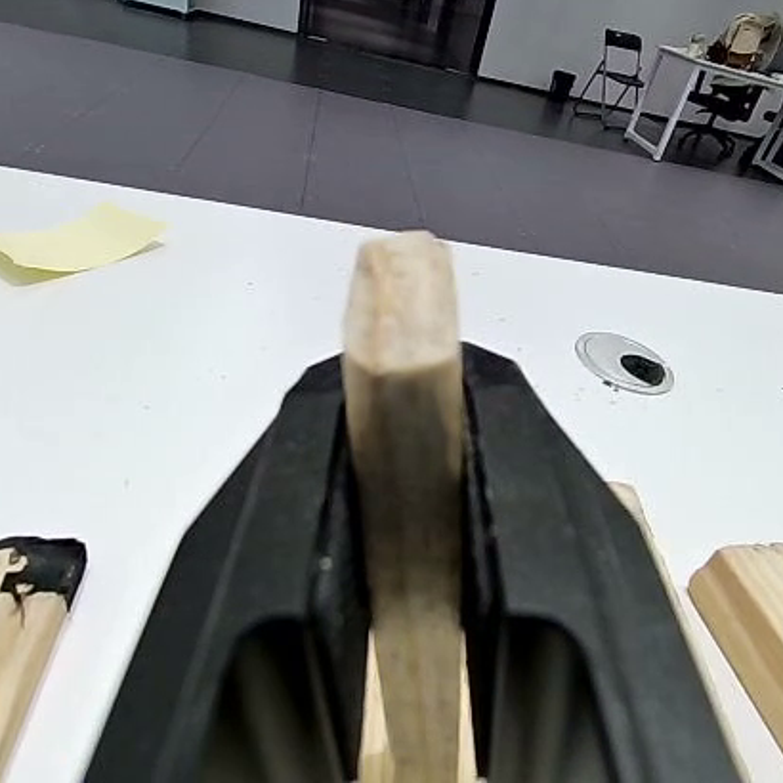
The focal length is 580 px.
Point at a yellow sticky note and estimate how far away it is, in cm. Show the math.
Pixel: (109, 233)
Opposite edges: (10, 257), (156, 221)
Apparent span = √((156 − 10)² + (257 − 221)²) = 150 px
Actual span ≈ 8.2 cm
Depth = focal length × actual span ÷ apparent span = 580 × 8.2 ÷ 150 = 31.7 cm
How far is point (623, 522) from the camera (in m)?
0.060
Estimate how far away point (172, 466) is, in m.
0.218
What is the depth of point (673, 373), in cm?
35.7
